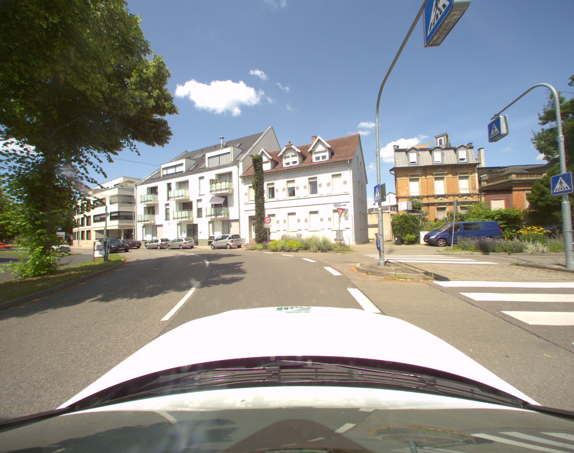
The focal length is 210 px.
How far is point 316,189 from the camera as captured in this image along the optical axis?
2527 cm

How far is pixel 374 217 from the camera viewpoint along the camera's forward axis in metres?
43.9

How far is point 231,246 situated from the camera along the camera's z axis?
2241cm

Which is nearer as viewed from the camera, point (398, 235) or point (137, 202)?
point (398, 235)

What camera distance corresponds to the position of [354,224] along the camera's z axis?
21.2 meters

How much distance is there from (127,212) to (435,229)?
47929mm

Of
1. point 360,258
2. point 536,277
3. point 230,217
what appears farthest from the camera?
point 230,217

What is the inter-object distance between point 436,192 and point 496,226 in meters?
7.48

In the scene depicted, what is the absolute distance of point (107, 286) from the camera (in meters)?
6.44

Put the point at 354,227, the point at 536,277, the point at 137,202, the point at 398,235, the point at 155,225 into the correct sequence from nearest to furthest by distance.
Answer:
the point at 536,277, the point at 398,235, the point at 354,227, the point at 155,225, the point at 137,202

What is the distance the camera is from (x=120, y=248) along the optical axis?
23702mm

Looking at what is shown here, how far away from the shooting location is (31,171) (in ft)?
26.9

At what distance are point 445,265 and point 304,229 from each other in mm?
16003

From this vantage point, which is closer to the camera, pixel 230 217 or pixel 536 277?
pixel 536 277

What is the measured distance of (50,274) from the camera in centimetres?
809

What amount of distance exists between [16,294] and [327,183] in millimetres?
20830

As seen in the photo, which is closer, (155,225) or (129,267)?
(129,267)

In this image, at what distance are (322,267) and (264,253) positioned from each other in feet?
26.5

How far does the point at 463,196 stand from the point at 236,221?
84.1 feet

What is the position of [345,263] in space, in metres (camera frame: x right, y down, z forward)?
(2.25, 1.57, 8.82)

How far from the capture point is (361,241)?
24682 millimetres

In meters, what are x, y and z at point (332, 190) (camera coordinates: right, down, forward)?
(4.35, -3.58, 22.22)

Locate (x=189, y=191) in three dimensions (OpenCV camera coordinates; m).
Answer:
(-14.32, -4.72, 30.41)
